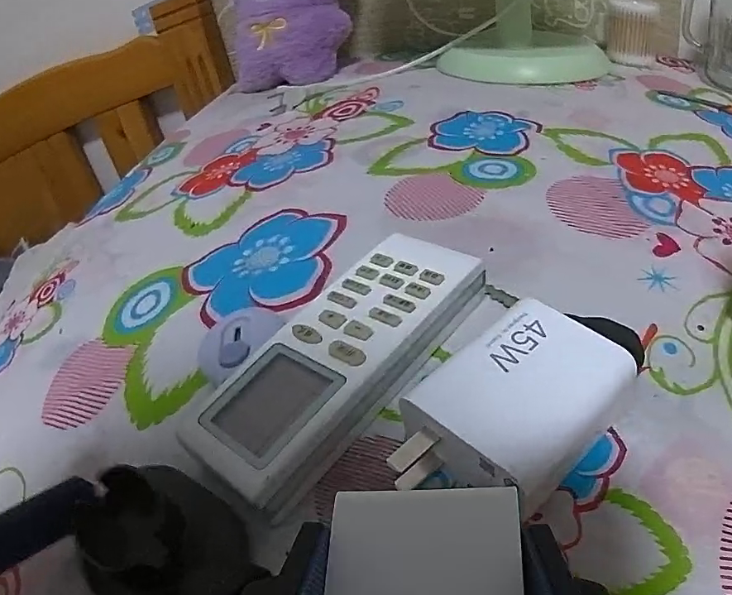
Seen from the camera, of point (376, 320) and point (519, 433) the further one is point (376, 320).
Point (320, 359) appears at a camera distance of 0.17m.
In camera coordinates, point (461, 87) has a depth of 0.42m.
